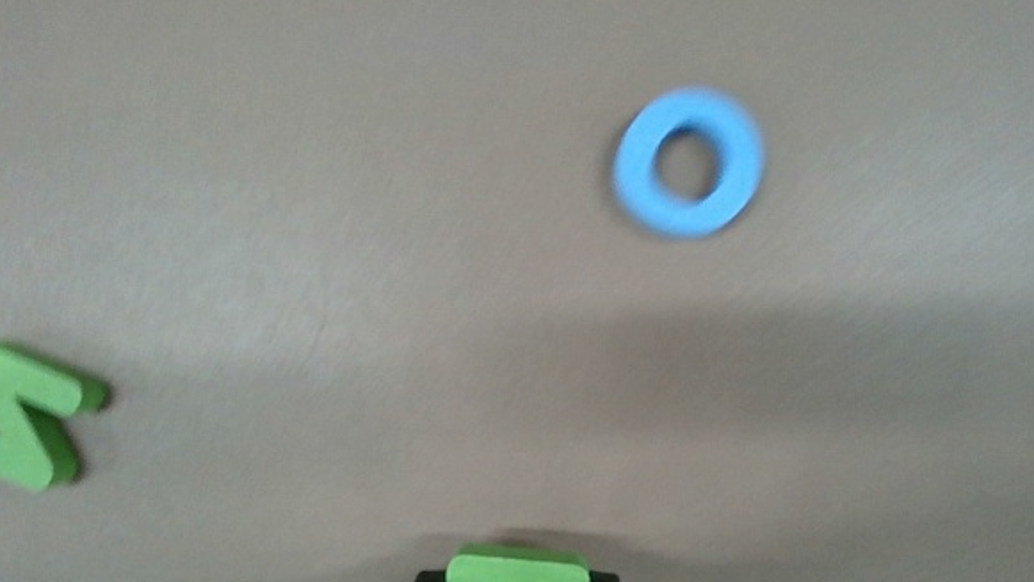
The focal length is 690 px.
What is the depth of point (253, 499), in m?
0.173
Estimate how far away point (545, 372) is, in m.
0.170
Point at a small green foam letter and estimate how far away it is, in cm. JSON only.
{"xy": [32, 392], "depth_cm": 16.5}
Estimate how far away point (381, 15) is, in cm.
16.5
